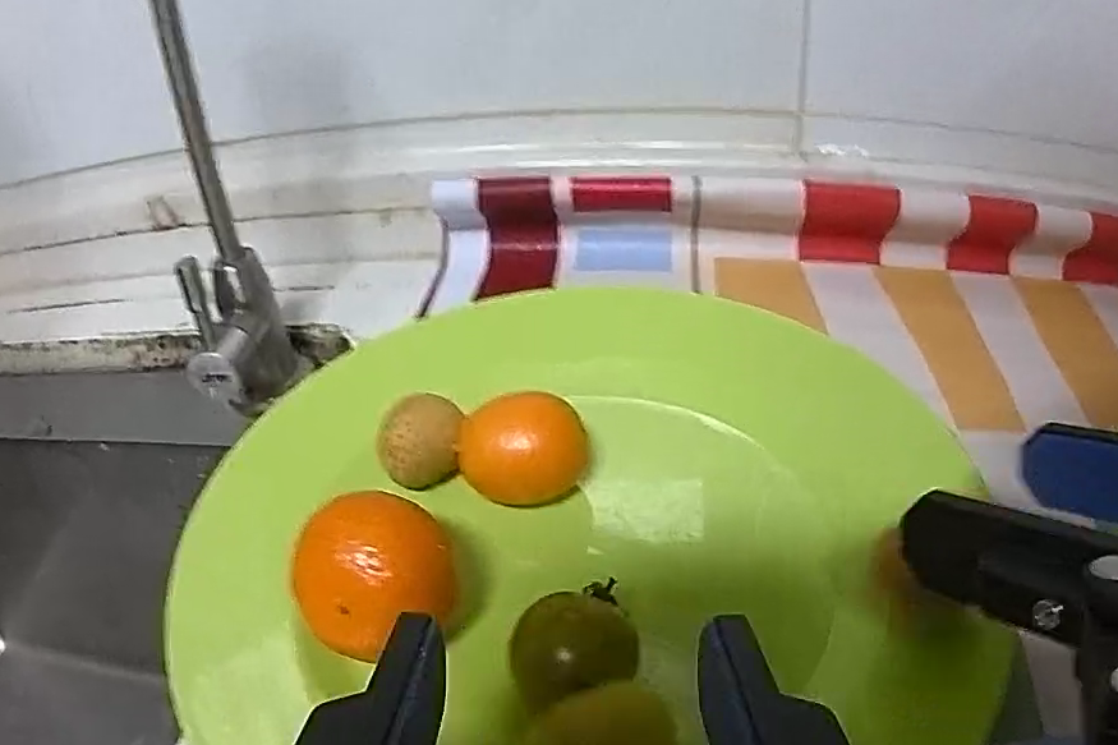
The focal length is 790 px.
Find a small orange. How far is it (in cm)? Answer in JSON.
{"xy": [524, 446], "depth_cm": 20.9}
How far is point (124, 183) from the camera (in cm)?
34.6
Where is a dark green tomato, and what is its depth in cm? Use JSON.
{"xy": [575, 648], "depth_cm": 15.9}
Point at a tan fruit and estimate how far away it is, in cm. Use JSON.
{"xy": [422, 440], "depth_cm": 21.8}
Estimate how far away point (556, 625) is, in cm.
16.3
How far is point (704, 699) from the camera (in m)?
0.110
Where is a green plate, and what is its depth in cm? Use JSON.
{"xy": [709, 386], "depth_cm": 25.0}
